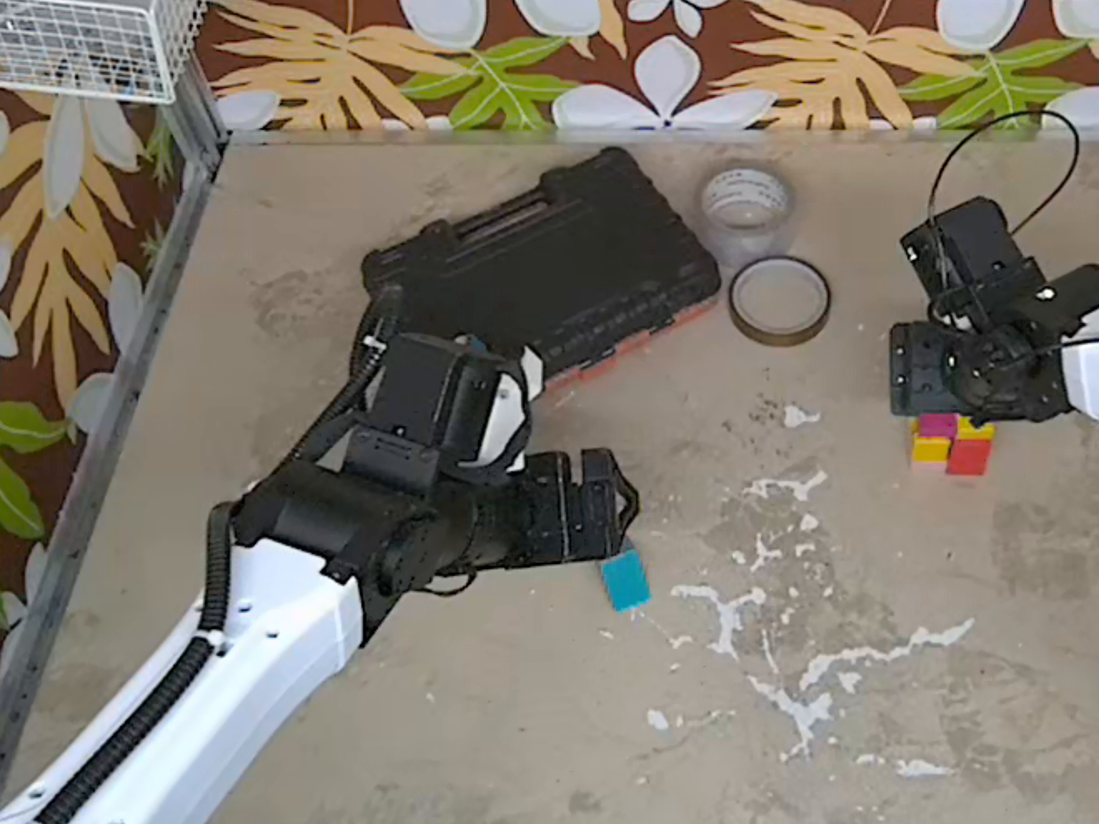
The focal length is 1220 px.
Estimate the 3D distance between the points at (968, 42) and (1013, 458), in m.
0.416
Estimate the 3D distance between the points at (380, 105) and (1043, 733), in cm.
84.9
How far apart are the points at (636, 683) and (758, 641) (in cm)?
9.4
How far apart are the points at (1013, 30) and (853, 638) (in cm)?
59.4
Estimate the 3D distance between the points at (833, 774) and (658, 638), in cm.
15.8
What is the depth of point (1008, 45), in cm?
118.8
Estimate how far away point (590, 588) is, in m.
0.926
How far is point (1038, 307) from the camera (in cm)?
69.5
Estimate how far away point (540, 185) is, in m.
1.128
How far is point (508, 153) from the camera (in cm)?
122.2
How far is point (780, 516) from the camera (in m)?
0.971
